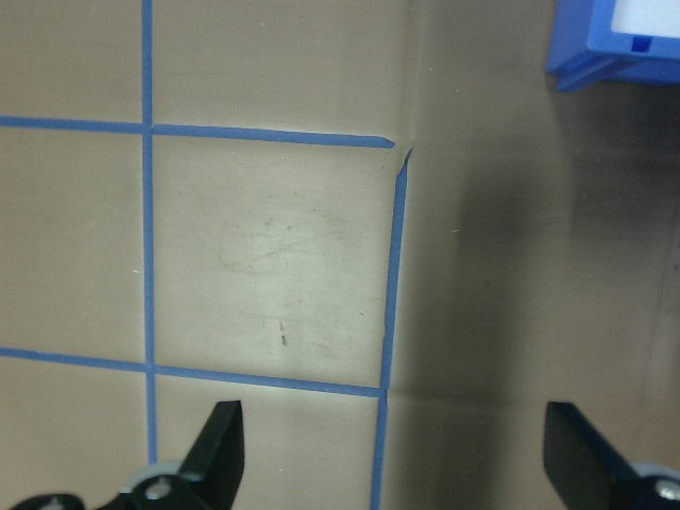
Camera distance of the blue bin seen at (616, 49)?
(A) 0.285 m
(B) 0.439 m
(A)
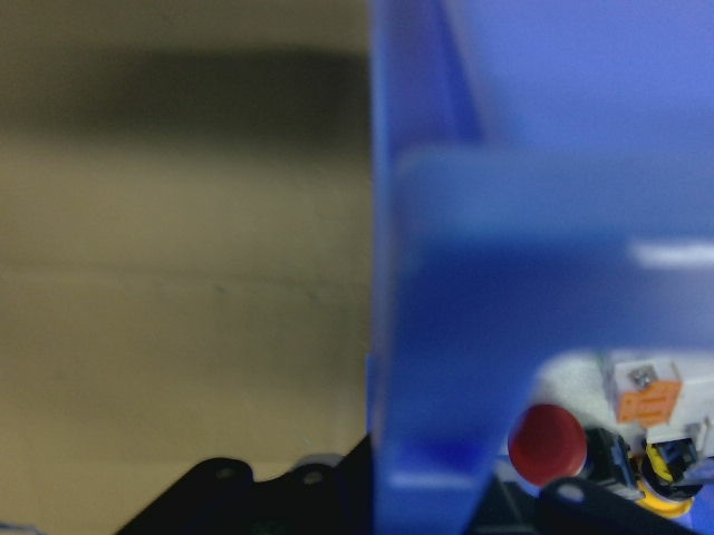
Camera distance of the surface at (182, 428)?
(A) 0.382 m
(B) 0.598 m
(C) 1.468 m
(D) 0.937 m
(A)
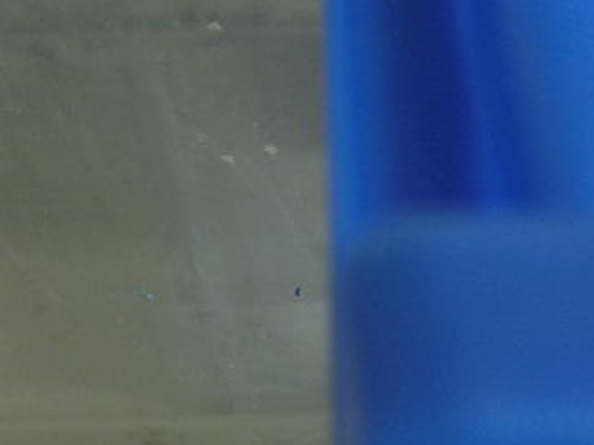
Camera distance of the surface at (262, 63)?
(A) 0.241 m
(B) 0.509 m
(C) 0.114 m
(A)
